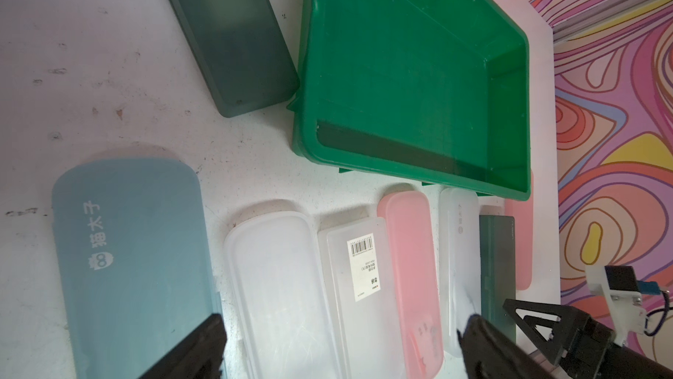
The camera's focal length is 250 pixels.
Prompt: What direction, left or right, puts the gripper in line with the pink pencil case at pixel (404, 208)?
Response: right

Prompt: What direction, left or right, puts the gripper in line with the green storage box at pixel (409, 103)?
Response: right

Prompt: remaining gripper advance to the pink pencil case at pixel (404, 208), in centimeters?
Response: 18.8 cm

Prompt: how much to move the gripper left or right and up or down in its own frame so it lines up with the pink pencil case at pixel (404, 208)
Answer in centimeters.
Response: right 7.3 cm, down 6.3 cm

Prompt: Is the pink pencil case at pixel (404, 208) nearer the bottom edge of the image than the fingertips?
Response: no

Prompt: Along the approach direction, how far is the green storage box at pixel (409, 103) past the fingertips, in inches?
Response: 10.6 in

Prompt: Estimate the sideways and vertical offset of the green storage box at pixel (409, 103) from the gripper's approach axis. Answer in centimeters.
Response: right 8.6 cm, up 3.5 cm

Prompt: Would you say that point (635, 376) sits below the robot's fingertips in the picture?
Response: yes

